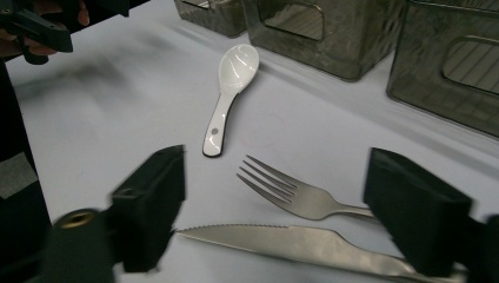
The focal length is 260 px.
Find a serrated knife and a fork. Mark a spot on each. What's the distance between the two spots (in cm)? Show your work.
Serrated knife: pixel (314, 245), depth ≈ 14.3 cm
Fork: pixel (305, 199), depth ≈ 16.3 cm
Difference in the image plane ≈ 2.1 cm
Depth difference = 16.3 − 14.3 = 2.0 cm
Total distance = √(difference in the image plane² + depth difference²) = √(2.1² + 2.0²) = 2.9 cm
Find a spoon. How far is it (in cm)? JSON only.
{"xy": [239, 61], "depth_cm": 26.3}
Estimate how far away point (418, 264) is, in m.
0.070
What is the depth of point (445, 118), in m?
0.184
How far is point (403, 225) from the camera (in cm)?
7.5
